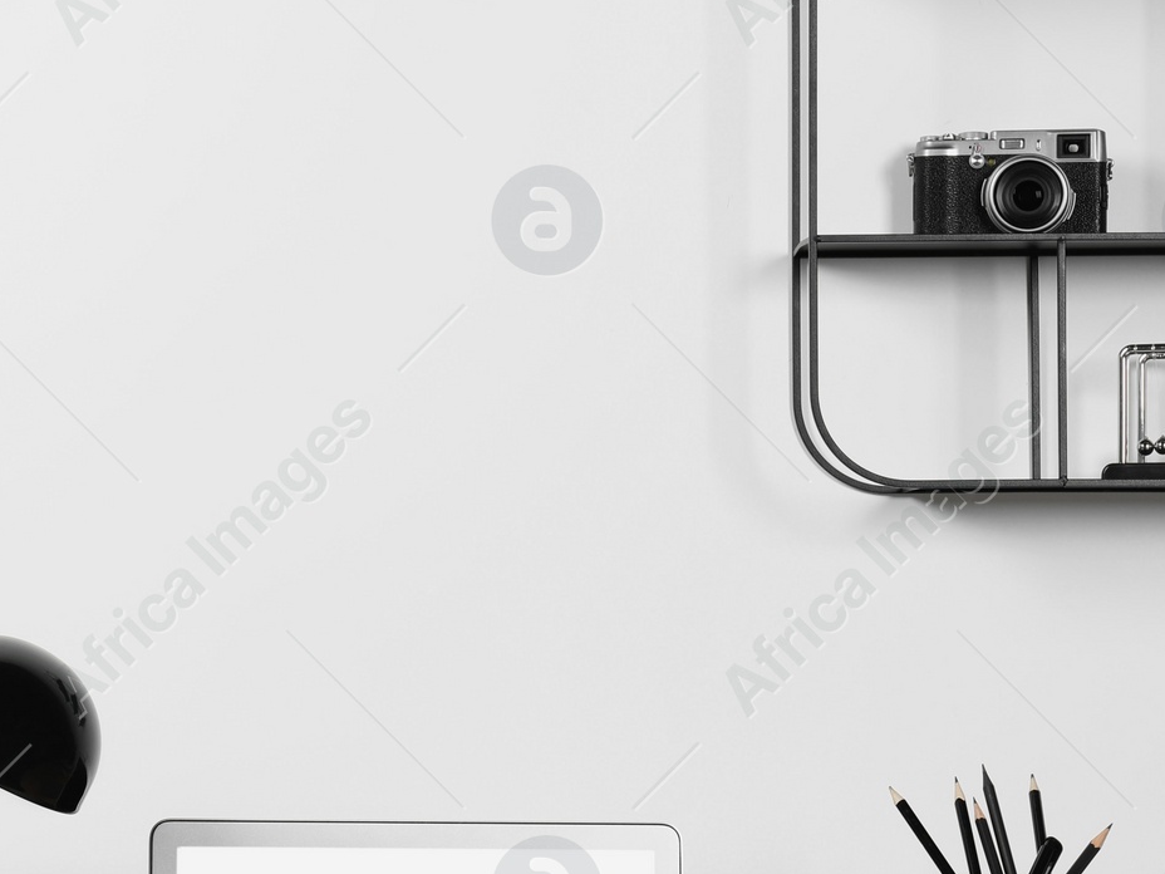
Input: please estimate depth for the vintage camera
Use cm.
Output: 205
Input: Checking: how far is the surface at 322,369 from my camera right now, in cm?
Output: 214
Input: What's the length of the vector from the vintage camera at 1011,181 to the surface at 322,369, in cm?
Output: 46
